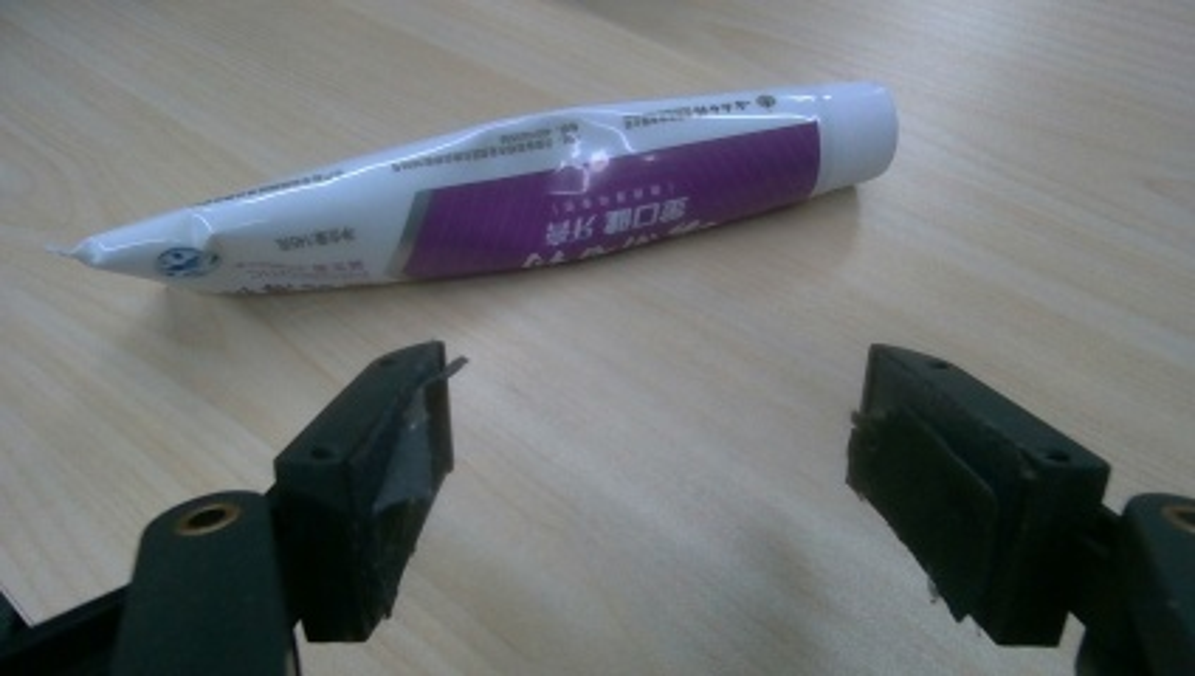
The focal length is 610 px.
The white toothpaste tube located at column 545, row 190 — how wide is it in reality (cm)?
3.5

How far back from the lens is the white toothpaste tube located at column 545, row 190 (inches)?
5.9

